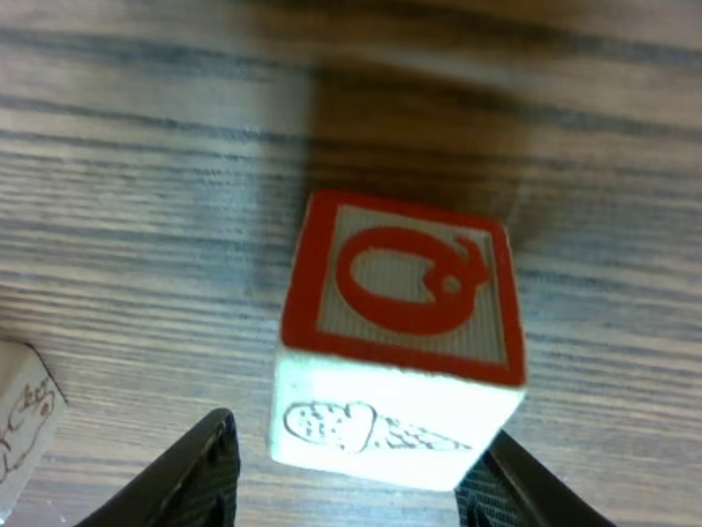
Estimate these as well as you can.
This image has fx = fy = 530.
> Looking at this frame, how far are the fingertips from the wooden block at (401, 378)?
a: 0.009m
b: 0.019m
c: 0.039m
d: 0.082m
c
